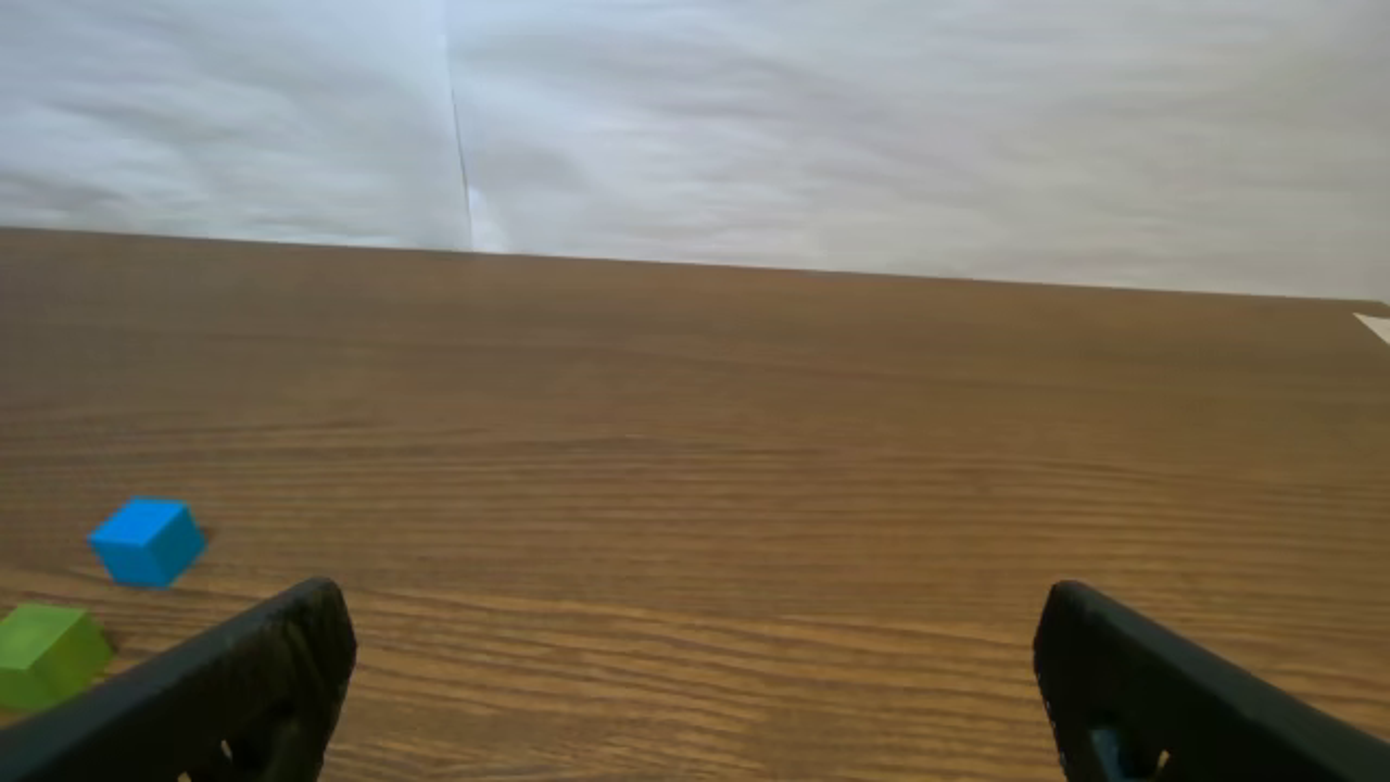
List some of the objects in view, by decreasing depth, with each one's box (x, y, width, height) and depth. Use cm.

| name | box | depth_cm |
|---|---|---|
| blue cube | [89, 497, 117, 92] | 30.3 |
| green cube | [0, 604, 113, 106] | 25.2 |

